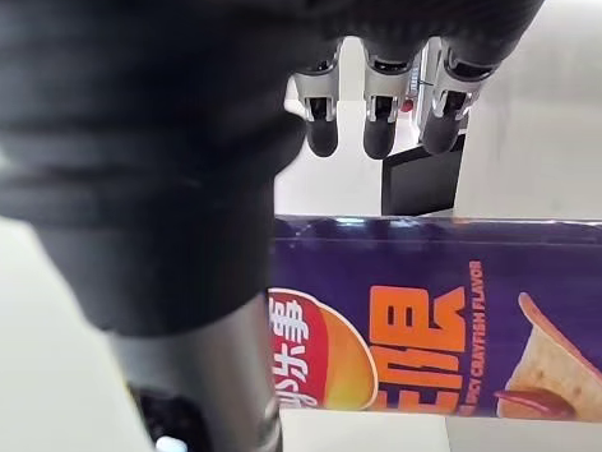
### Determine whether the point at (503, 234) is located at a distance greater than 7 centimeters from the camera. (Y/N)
Y

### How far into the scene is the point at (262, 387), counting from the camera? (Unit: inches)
3 inches, roughly.

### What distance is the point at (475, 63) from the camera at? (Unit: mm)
Looks like 98 millimeters.

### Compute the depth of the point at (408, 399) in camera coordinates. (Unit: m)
Roughly 0.10 meters from the viewpoint.

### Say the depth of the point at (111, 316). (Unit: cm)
6 centimeters or so.

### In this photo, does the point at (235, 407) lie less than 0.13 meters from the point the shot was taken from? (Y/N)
Y

